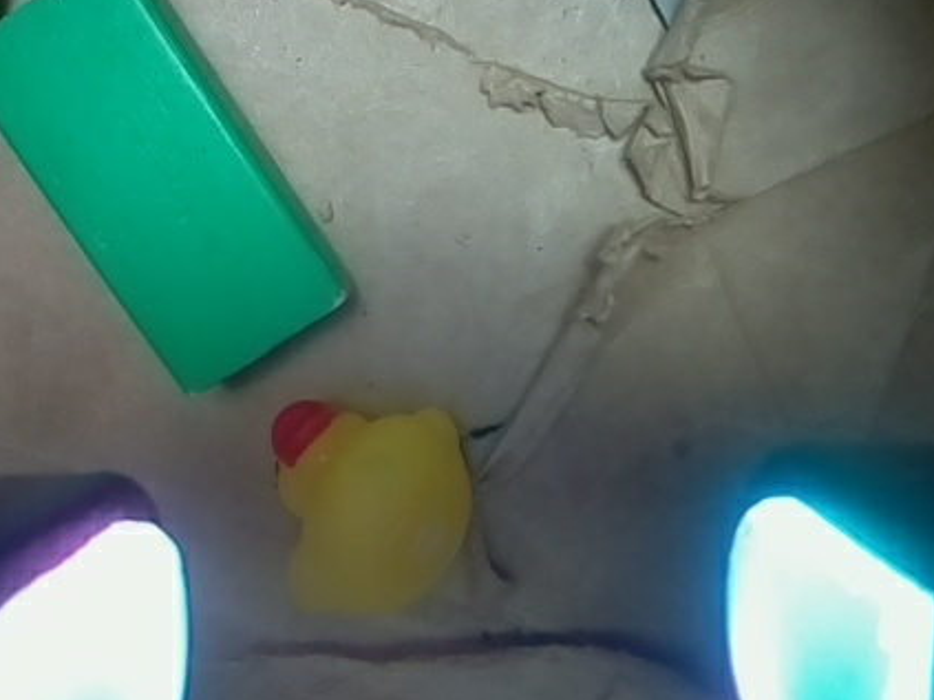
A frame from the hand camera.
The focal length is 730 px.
required jaw opening for the yellow duck - 2.8 cm
the yellow duck observed depth - 10.4 cm
